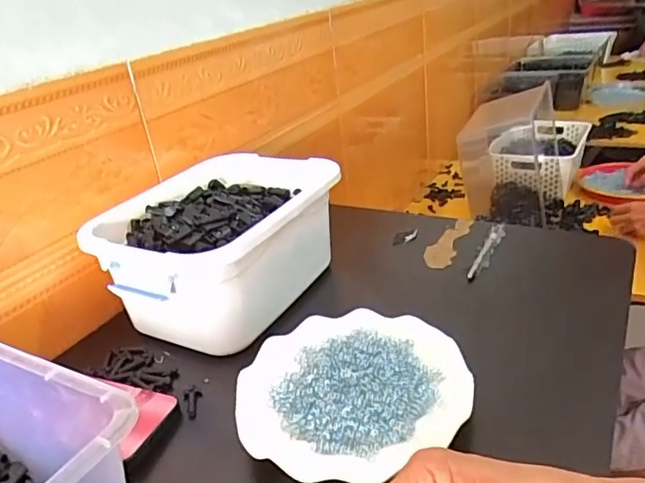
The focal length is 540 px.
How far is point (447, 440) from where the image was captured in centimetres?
38.5

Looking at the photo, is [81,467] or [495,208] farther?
[495,208]

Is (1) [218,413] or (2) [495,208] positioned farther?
(2) [495,208]

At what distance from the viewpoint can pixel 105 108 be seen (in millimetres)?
564

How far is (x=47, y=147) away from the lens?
51.5 cm

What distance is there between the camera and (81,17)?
132.4cm

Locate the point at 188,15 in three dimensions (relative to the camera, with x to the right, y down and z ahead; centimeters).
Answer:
(-34.7, -58.7, 140.2)

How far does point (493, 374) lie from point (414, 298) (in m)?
0.124

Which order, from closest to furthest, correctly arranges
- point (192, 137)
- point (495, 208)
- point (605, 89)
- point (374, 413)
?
point (374, 413)
point (192, 137)
point (495, 208)
point (605, 89)

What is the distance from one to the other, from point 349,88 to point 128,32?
821 mm

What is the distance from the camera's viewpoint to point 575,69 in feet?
5.584

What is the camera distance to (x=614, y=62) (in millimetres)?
2079

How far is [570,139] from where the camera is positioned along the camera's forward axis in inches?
53.90

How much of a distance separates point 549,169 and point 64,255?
1008 millimetres

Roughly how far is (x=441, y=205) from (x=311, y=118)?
514 mm

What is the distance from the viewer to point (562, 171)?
1.192 meters

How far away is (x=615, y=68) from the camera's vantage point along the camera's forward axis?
2014 millimetres

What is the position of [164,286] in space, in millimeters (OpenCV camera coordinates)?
(-142, 40, 484)

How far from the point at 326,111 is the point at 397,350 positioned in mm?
532

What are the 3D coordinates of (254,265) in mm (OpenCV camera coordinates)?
(-62, 22, 495)

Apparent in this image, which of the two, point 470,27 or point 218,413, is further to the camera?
point 470,27

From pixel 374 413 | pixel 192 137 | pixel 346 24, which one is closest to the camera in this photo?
pixel 374 413

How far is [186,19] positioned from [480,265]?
1.152 m
